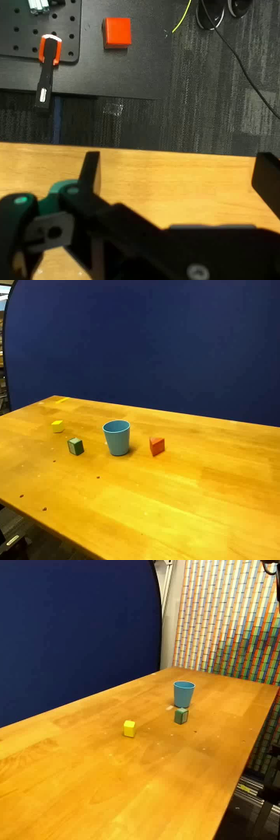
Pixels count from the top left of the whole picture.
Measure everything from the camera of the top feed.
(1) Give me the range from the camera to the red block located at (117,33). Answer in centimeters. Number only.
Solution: 42.7
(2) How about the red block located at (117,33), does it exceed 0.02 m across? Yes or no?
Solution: yes
